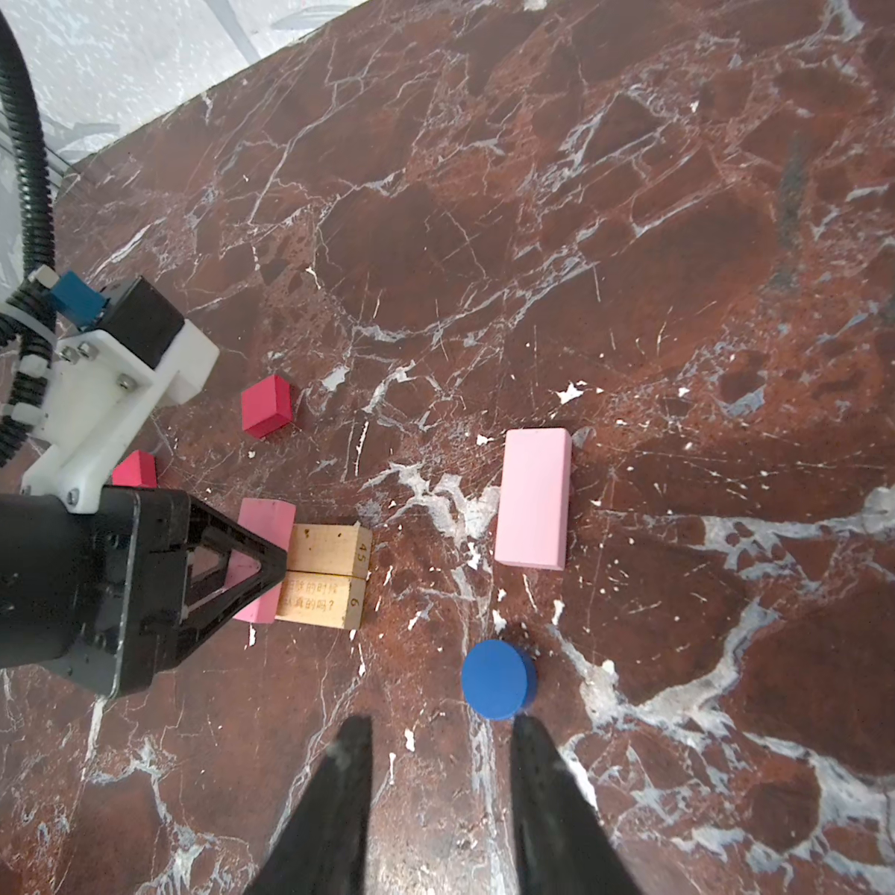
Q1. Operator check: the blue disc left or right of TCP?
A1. Right

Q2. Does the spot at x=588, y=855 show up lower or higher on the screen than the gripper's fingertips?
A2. Lower

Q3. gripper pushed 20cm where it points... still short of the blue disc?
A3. No

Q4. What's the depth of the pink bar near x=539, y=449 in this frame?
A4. Approximately 23.8cm

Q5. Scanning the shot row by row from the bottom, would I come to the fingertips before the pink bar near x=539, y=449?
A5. Yes

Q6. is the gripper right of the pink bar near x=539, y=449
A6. No

